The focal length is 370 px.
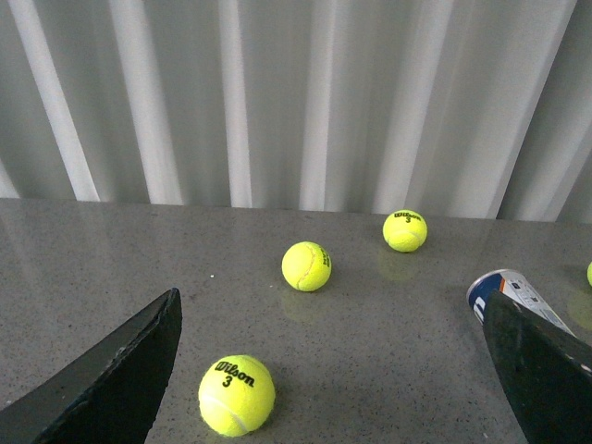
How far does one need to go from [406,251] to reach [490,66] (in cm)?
32.2

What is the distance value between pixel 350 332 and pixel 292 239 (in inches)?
8.70

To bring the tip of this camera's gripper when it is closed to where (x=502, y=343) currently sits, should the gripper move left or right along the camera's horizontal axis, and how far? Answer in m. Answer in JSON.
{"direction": "right", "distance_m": 0.043}

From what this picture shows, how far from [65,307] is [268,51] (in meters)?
0.455

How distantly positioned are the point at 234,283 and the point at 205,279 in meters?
0.041

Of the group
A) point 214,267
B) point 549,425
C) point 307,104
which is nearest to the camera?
point 549,425

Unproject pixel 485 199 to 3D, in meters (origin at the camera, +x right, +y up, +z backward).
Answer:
(0.357, 0.053, -0.693)

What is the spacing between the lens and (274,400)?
0.339 metres

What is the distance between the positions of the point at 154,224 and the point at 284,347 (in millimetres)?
350

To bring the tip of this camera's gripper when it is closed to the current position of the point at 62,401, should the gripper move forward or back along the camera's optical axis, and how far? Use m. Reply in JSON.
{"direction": "back", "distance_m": 0.041}

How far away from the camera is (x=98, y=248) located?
57.5 cm

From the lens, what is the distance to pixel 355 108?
0.606m

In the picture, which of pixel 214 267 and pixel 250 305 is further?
pixel 214 267

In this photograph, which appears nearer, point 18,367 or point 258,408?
point 258,408

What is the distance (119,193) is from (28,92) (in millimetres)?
219

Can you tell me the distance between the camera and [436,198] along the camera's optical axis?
0.707 m

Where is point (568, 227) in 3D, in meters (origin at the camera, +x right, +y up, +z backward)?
(0.537, 0.001, -0.719)

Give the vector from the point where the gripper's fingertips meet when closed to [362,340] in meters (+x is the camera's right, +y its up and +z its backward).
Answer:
(0.071, -0.115, -0.341)

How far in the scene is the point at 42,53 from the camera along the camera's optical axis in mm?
551

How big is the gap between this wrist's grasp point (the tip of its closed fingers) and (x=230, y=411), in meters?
0.253

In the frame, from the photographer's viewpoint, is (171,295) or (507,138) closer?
(171,295)

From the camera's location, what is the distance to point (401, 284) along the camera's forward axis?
53.9 centimetres

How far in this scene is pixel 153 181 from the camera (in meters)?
0.680

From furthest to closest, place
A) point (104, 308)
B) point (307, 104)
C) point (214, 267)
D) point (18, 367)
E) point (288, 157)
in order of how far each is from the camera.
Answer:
point (288, 157), point (307, 104), point (214, 267), point (104, 308), point (18, 367)

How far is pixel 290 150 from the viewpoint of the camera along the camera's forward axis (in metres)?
0.651

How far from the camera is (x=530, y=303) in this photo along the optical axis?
383 mm

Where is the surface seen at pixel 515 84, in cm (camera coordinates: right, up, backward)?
(35.2, 22.8, -58.4)
